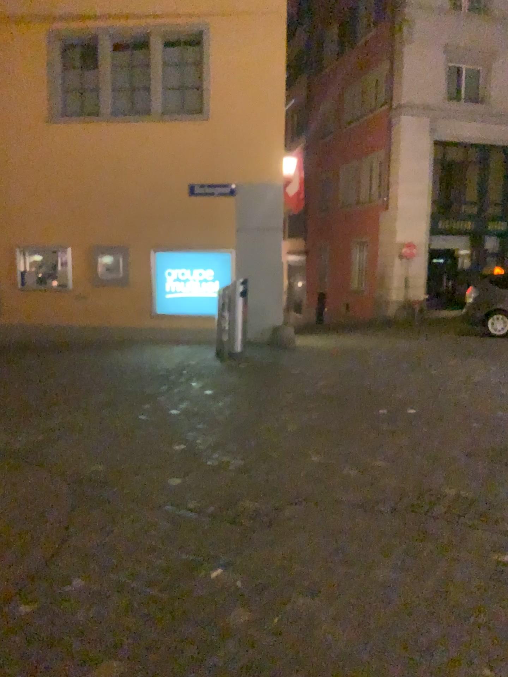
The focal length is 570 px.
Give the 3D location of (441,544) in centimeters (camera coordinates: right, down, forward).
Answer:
(98, 111, 295)

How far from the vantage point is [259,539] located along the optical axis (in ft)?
10.0

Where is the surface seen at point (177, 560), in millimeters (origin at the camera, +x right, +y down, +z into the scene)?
(-377, 1143, 2832)

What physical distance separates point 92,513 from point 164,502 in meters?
0.43

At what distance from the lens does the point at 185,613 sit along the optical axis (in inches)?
94.6

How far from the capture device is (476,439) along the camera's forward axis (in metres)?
4.65

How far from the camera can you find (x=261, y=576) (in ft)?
8.80

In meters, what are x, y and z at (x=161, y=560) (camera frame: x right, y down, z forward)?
(-0.46, 1.14, 2.84)

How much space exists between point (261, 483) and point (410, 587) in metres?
1.41

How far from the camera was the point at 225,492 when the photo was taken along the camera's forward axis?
12.1 ft

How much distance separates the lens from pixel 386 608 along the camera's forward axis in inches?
95.4

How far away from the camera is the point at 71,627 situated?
234 centimetres

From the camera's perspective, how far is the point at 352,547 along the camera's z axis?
2.95m

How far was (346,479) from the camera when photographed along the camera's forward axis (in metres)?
3.90

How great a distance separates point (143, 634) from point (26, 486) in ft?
6.09
